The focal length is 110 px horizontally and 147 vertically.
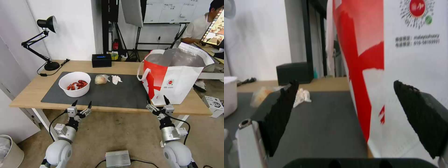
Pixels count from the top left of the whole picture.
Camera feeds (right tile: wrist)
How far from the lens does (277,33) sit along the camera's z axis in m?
0.806

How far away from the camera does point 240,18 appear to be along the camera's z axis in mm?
827

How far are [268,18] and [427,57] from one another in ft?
3.075

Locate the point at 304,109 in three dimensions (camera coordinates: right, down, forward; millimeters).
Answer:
(-125, 74, 442)

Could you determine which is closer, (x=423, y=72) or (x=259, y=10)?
(x=423, y=72)

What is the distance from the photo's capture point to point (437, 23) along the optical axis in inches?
5.94

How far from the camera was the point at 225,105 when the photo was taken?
37.7 cm

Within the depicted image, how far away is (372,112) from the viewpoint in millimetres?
188

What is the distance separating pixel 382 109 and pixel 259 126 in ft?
0.526

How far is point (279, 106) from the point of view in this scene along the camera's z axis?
0.289 feet

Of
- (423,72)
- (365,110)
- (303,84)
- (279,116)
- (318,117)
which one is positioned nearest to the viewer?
(279,116)

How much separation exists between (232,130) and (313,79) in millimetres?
496

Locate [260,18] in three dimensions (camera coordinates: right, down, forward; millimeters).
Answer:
(-545, -354, 803)

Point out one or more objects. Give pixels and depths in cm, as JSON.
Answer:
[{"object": "takeout bag", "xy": [401, 58], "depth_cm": 16.2}]

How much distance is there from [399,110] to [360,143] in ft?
0.470

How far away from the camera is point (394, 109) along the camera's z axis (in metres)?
0.171

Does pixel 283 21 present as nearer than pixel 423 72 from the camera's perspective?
No

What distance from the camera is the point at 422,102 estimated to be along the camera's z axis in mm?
84
